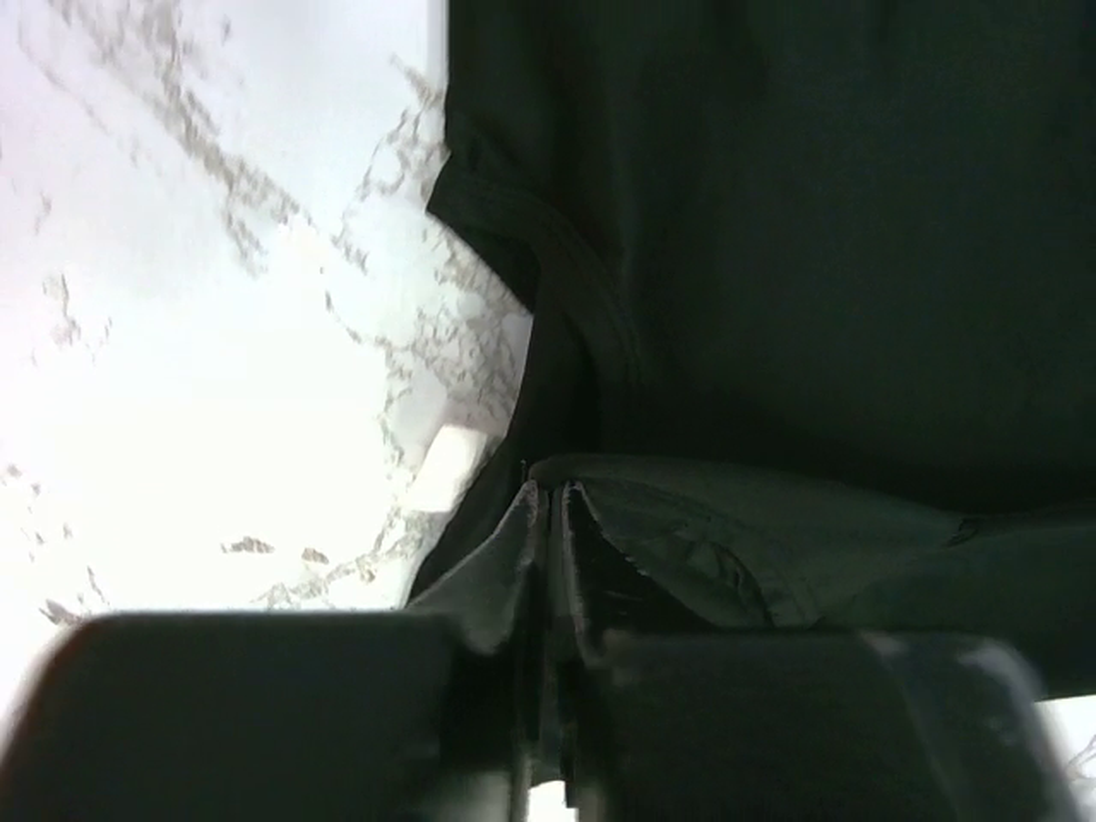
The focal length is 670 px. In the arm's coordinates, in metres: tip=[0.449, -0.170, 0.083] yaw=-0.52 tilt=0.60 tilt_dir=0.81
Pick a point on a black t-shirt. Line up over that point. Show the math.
Black t-shirt: pixel (800, 221)
Going straight down, the gripper lands at: (520, 417)
Gap right in the image ≈ 0.086 m
Gap up in the image ≈ 0.057 m
Image right, in the arm's axes = (cos(yaw), sin(yaw)) = (cos(-0.52), sin(-0.52)) = (0.868, -0.497)
Image up, in the arm's axes = (-sin(yaw), cos(yaw)) = (0.497, 0.868)
Move = gap right × image right + gap up × image up = 0.086 × (0.868, -0.497) + 0.057 × (0.497, 0.868) = (0.103, 0.007) m
Goal = tip + move = (0.449, -0.170) + (0.103, 0.007) = (0.552, -0.163) m
Distance to move = √(0.103² + 0.007²) = 0.103 m
Already lined up (within 0.02 m)? 0.103 ≥ 0.02, so no
